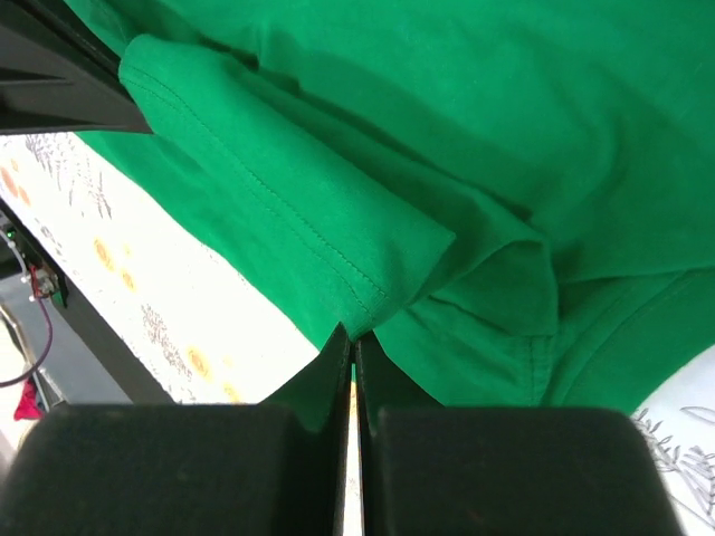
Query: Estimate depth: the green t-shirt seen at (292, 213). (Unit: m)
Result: It's about 0.153m away.
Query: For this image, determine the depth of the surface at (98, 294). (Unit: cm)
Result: 46.9cm from the camera.
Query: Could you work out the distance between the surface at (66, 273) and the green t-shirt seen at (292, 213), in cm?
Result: It comes to 48.3cm.
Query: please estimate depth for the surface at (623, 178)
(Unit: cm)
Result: The surface at (623, 178) sits about 11.8cm away.
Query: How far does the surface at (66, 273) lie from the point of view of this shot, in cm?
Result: I'd estimate 51.3cm.
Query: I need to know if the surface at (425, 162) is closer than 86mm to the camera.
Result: No
